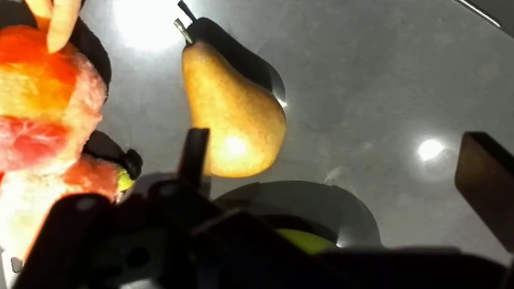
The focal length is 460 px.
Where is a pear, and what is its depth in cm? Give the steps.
Position in the image: (236, 108)
Endpoints: (188, 102), (262, 87)
Span in the image = sqrt((262 - 188)**2 + (102 - 87)**2) = 76 px
Actual span ~ 5.1 cm
Depth = focal length * actual span / span in the image = 460 * 5.1 / 76 = 30.9 cm
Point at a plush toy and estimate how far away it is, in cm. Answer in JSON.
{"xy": [26, 88], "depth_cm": 27.2}
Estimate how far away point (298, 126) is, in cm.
37.5
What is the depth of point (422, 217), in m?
0.43
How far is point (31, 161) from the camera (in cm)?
28.3
